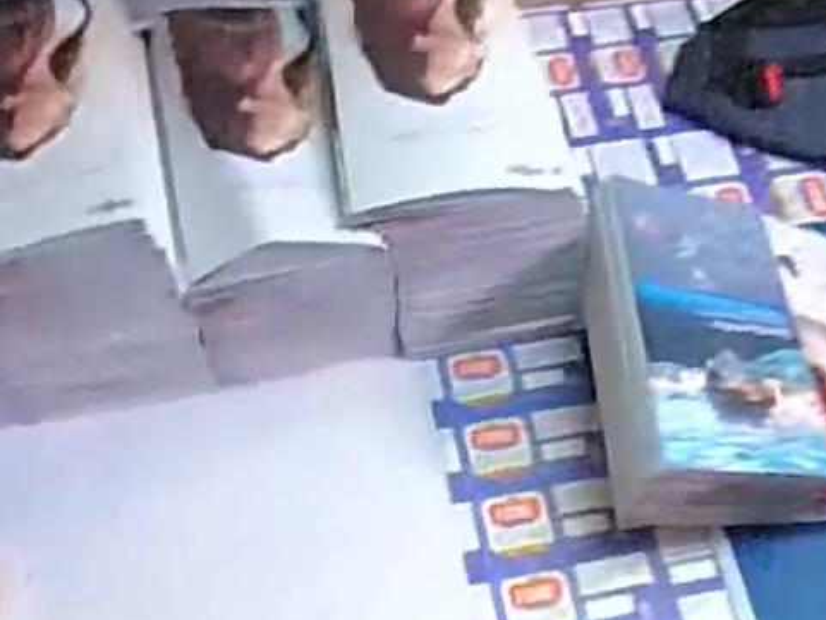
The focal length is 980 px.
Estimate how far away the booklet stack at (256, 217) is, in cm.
56.2
